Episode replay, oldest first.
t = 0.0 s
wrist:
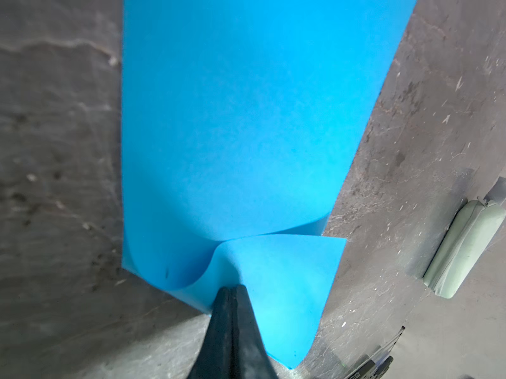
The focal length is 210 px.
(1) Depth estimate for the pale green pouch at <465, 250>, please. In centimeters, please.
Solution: 38.8 centimetres
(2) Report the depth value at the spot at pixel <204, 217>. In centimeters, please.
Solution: 7.2 centimetres
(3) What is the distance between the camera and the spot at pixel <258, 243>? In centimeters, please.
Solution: 9.2 centimetres
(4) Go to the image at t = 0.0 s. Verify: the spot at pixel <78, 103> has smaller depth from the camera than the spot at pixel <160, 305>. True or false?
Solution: true
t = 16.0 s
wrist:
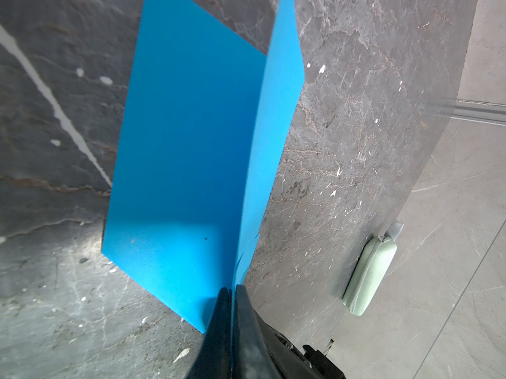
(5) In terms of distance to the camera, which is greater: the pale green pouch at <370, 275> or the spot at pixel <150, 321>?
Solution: the pale green pouch at <370, 275>
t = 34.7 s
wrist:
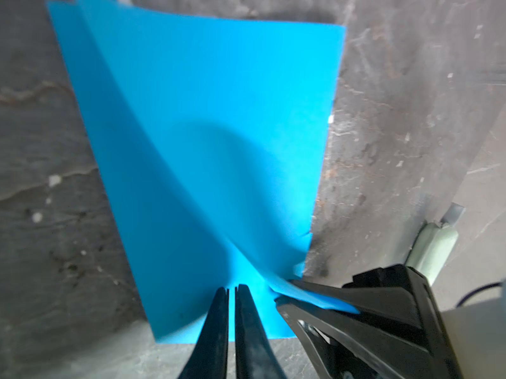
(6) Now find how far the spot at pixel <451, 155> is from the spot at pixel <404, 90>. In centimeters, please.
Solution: 28.5 centimetres
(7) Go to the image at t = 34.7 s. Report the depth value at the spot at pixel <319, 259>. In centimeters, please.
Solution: 17.1 centimetres
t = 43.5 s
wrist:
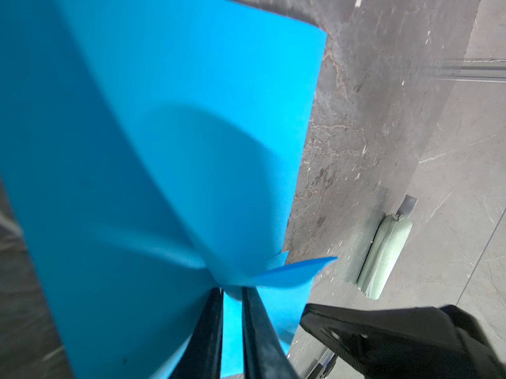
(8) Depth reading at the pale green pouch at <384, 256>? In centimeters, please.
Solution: 44.3 centimetres
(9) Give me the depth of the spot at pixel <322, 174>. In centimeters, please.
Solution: 14.0 centimetres
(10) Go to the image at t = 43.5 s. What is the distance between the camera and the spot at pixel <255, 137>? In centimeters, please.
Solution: 7.6 centimetres
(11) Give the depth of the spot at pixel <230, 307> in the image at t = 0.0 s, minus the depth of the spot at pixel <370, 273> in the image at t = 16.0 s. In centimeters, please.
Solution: -38.7 centimetres
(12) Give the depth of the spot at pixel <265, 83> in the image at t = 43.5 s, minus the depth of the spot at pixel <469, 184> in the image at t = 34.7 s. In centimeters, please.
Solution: -53.1 centimetres
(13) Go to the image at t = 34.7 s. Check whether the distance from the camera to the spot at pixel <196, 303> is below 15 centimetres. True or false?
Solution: true
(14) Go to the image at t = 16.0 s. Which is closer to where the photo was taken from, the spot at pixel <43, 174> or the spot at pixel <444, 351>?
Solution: the spot at pixel <43, 174>
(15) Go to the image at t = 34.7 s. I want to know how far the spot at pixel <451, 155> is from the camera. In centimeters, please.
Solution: 36.2 centimetres
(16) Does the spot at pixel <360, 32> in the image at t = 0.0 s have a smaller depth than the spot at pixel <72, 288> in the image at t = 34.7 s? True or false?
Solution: false
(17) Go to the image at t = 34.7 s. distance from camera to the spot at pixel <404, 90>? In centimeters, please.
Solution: 15.9 centimetres
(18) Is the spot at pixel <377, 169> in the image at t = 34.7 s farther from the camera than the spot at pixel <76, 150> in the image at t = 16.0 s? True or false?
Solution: true
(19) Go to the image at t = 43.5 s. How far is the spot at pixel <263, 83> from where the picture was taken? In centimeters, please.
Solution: 7.0 centimetres
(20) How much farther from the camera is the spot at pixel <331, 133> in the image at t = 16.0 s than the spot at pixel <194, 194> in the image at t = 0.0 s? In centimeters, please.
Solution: 12.2 centimetres
